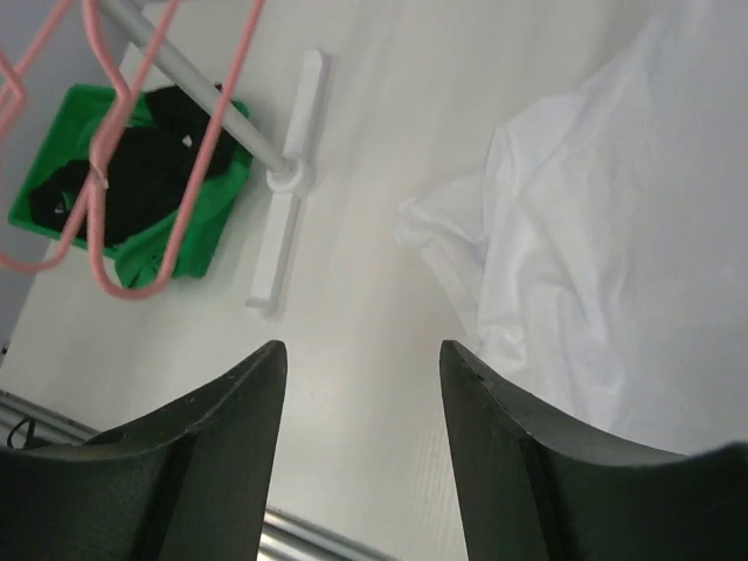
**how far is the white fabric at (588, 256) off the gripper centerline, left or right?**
It comes to 19.1 centimeters to the right.

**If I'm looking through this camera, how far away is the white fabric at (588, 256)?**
Looks like 39.6 centimeters.

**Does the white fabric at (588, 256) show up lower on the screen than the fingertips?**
No.

